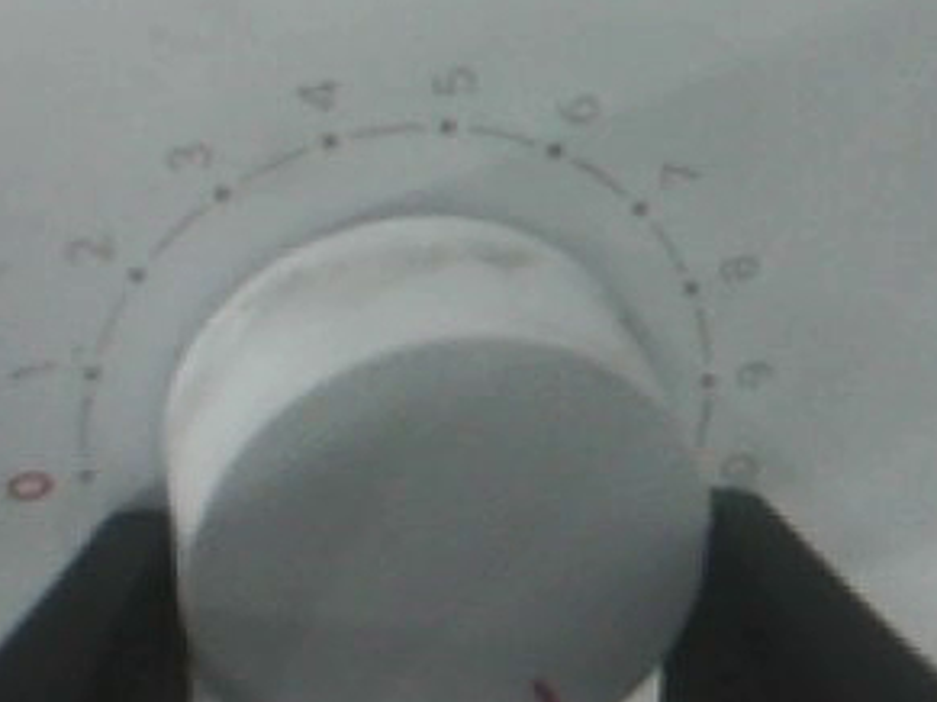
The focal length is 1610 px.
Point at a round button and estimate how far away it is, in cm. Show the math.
Pixel: (439, 500)
Endpoints: (178, 546), (683, 445)
Size in pixels = √((683 - 178)² + (546 - 445)²) = 515 px
Real size ≈ 3.4 cm
Distance from the camera = focal length × real size / size in pixels = 1610 × 3.4 / 515 = 10.6 cm
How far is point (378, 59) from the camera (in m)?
0.109
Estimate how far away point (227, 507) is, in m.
0.104
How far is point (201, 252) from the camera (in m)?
0.113
